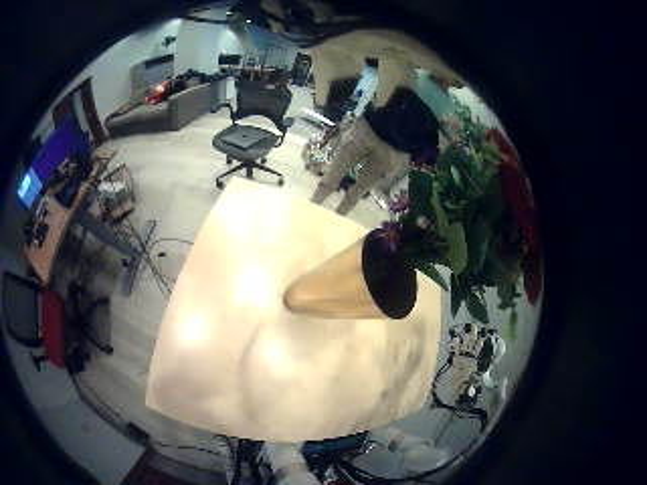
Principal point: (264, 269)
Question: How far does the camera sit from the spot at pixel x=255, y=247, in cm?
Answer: approx. 40.5 centimetres

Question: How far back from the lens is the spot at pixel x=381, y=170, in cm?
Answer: approx. 78.7 centimetres

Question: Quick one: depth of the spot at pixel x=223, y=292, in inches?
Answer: approx. 14.0 inches

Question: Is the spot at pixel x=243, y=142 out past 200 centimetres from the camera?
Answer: no

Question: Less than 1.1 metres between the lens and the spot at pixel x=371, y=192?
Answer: no

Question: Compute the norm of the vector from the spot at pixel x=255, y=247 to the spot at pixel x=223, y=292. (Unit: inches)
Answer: approx. 5.7 inches

